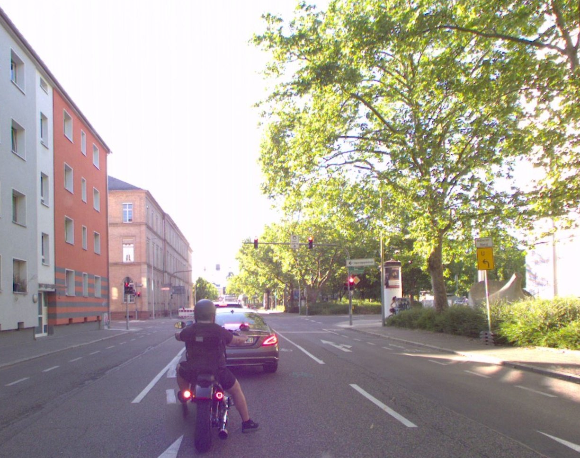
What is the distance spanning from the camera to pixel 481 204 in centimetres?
2474

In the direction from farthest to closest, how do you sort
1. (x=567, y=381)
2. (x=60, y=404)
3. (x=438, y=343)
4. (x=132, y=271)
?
(x=132, y=271), (x=438, y=343), (x=567, y=381), (x=60, y=404)

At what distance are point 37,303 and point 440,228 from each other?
18241 millimetres

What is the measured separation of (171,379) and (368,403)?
416cm

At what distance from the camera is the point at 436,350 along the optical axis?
15.4 meters

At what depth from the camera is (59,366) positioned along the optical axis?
11043mm

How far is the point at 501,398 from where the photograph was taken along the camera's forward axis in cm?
748

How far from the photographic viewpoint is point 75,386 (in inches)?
324

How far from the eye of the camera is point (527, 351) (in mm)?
13237

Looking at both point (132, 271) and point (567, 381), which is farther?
point (132, 271)

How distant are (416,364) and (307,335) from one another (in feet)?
35.5

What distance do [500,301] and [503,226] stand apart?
5062 millimetres

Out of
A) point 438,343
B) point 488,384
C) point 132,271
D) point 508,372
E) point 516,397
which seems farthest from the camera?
point 132,271

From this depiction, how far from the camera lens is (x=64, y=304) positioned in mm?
21522

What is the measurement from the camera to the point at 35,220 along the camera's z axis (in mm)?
19005

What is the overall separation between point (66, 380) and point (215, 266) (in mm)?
42661

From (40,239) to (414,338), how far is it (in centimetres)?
1667

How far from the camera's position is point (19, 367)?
11050 mm

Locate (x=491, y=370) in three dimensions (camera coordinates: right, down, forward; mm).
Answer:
(4427, 3175, 10673)

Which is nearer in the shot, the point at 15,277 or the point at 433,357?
the point at 433,357

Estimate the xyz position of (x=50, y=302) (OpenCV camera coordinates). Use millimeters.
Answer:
(-11620, 3412, 20557)

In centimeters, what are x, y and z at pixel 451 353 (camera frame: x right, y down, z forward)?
(479, 378, 1435)
